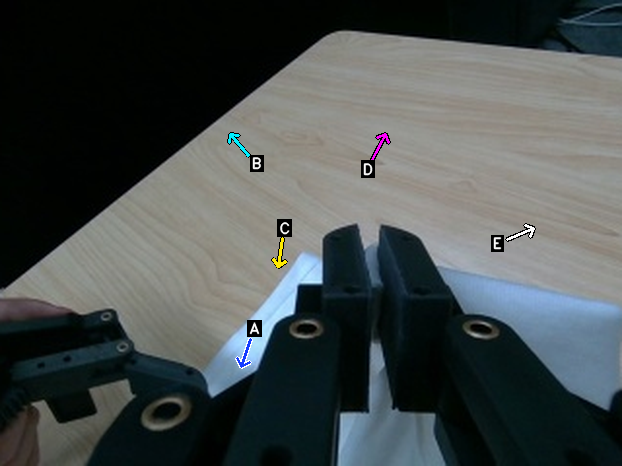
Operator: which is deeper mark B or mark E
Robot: Mark B
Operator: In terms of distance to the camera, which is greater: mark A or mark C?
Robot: Mark C
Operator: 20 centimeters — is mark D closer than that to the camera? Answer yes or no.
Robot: No
